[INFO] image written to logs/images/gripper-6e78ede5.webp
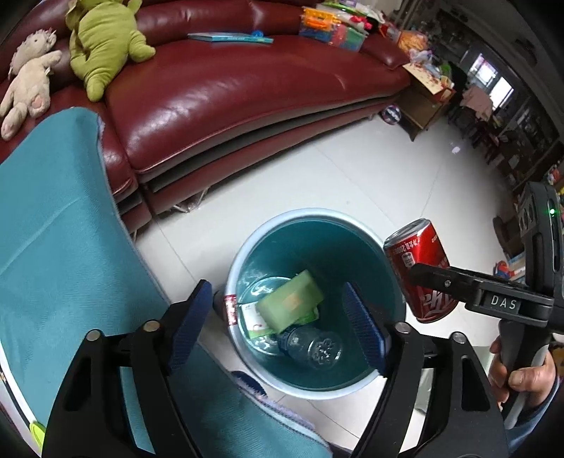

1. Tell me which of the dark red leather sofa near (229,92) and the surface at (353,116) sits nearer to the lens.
the dark red leather sofa near (229,92)
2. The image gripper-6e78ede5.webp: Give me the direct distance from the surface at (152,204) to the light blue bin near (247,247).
40.1 cm
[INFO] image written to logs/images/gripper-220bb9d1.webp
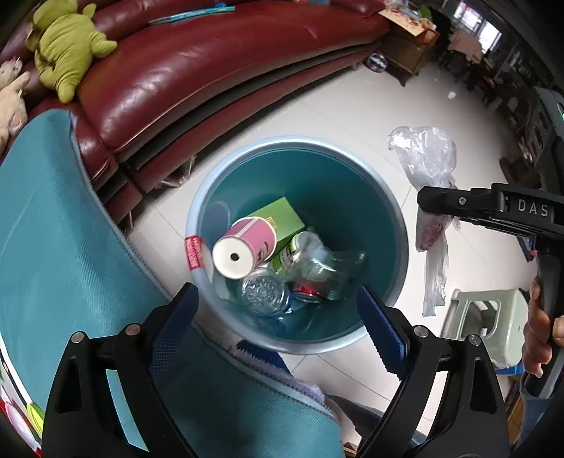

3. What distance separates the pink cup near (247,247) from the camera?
23.8 cm
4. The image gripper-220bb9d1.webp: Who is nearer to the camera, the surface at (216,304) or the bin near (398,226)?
the surface at (216,304)
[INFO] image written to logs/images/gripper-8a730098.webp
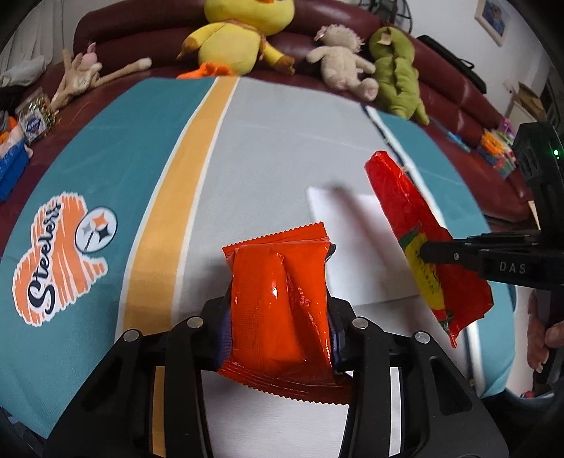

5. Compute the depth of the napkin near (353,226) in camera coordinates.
22.5 cm
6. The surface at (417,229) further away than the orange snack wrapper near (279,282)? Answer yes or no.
yes
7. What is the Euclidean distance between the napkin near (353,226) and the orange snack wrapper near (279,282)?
16.2 cm
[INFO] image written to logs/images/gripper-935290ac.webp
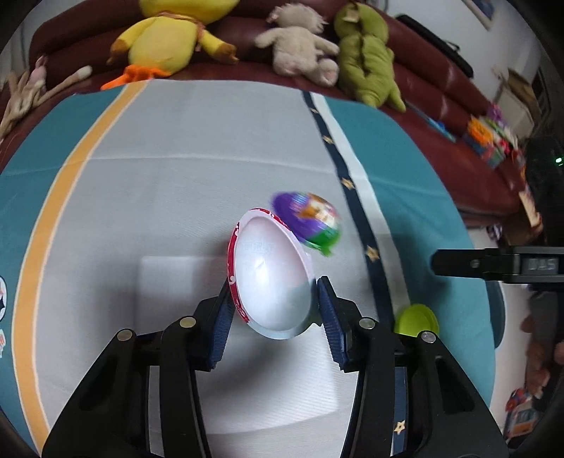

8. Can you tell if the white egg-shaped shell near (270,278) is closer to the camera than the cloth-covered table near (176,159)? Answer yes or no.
yes
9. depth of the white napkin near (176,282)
14.4 cm
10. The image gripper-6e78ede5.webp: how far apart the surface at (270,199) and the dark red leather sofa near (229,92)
44.6 cm
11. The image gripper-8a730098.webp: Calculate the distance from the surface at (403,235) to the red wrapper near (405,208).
2.6 cm
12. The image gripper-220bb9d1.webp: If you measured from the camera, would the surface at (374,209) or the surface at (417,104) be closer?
the surface at (374,209)
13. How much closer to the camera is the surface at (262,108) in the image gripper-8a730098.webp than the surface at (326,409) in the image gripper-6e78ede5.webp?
15.1 cm
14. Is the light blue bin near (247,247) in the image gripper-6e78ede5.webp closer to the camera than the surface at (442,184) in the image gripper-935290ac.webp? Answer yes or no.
yes
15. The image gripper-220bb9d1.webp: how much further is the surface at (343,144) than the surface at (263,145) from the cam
59.6 cm
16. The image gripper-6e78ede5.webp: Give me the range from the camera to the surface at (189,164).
47.3 cm
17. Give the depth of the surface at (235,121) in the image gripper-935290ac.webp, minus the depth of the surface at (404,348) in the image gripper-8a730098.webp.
19.9 cm
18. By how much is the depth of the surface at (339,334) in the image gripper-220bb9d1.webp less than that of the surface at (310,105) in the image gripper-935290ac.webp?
16.2 cm
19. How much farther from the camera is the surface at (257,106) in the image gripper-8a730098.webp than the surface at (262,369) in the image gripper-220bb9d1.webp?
18.7 cm
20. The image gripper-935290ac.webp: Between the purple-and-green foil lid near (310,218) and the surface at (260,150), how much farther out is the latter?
6.1 cm
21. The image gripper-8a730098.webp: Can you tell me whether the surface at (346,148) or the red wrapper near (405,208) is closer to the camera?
the red wrapper near (405,208)
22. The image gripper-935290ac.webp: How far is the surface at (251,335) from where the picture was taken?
13.7 cm
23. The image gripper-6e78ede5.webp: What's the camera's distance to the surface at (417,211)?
99.3 cm
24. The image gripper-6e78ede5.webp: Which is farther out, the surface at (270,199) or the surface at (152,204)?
the surface at (270,199)
